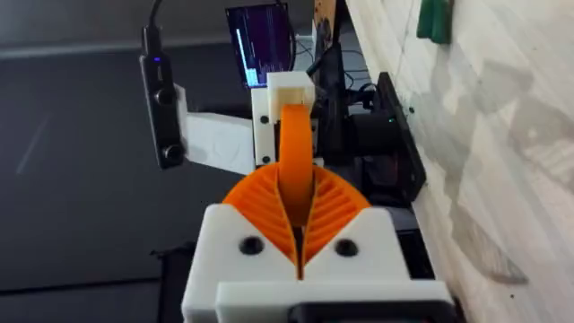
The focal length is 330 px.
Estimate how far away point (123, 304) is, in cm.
214.9
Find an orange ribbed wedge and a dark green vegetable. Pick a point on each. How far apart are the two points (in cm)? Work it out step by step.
Orange ribbed wedge: at (294, 166), depth ≈ 18.3 cm
Dark green vegetable: at (434, 18), depth ≈ 31.7 cm
Difference across the image ≈ 19.5 cm
Depth difference = 31.7 − 18.3 = 13.4 cm
Straight-line distance = √(difference across the image² + depth difference²) = √(19.5² + 13.4²) = 23.7 cm
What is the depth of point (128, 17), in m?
3.239
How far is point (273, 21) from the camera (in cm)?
202.9
